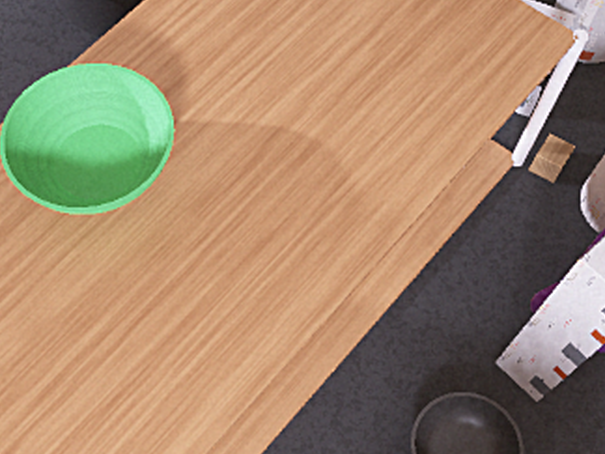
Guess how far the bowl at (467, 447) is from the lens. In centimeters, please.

63.5

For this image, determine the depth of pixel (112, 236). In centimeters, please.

52.9

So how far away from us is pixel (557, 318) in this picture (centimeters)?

55.3

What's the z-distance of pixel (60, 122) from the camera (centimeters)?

55.7

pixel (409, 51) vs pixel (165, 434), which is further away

pixel (409, 51)

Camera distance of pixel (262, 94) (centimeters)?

58.5

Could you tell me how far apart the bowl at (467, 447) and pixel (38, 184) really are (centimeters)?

38.8

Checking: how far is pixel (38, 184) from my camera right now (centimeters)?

52.9

